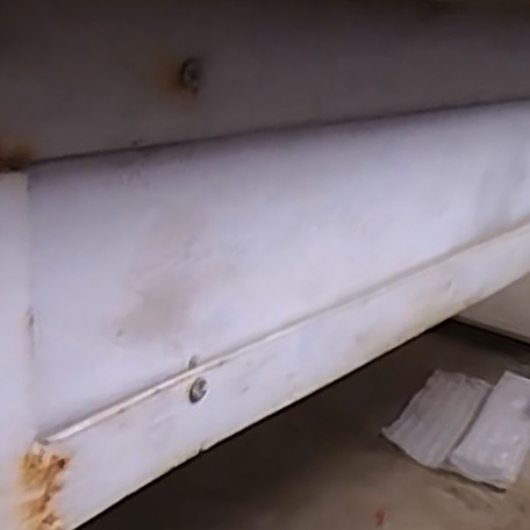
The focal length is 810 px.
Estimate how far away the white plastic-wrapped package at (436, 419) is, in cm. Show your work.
Edge pixels: (460, 373), (407, 457)
Physical size ≈ 18.1 cm
Size in the image = √((460 − 407)² + (457 − 373)²) = 99 px
Depth = focal length × physical size ÷ size in the image = 810 × 18.1 ÷ 99 = 148.1 cm
